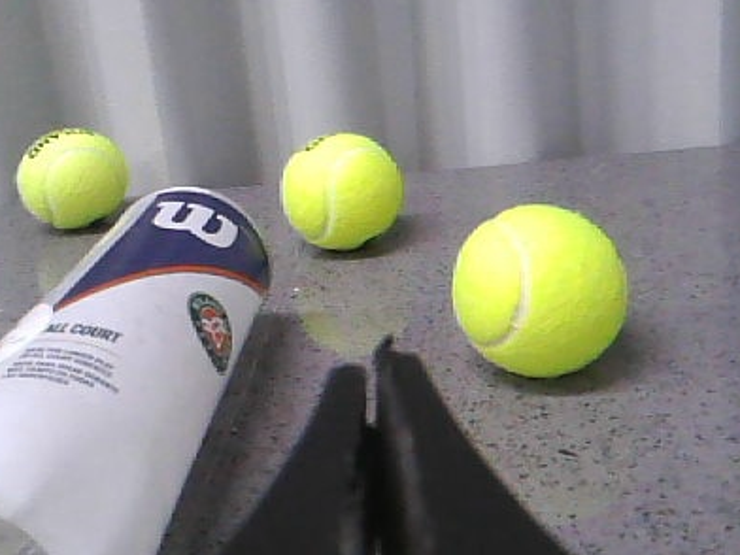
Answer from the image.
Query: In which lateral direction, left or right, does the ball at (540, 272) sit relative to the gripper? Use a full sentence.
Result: In the photo, the ball at (540, 272) is found to the right of the gripper.
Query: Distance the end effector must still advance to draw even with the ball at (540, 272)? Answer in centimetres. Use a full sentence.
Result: The forward offset of the ball at (540, 272) from the gripper's fingertips along the gripper's pointing direction is 19.8 centimetres.
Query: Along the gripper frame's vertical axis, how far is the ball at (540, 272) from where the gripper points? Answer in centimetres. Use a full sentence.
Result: The up/down offset of the ball at (540, 272) from the tool axis, in the gripper frame, is 7.8 centimetres down.
